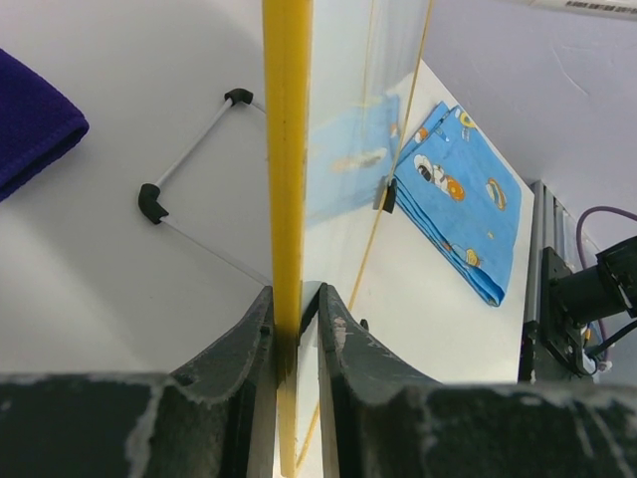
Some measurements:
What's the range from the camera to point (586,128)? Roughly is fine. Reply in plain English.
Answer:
I'd say 73 cm.
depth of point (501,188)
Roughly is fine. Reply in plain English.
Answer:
61 cm.
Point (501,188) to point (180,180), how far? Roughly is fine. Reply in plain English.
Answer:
Roughly 48 cm.
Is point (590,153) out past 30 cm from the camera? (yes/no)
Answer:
yes
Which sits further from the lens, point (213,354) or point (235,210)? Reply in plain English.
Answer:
Point (235,210) is the more distant one.
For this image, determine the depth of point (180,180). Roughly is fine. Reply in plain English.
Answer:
28 cm.
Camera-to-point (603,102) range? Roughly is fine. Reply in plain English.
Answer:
I'd estimate 70 cm.
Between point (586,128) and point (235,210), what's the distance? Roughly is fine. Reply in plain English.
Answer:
Around 68 cm, point to point.
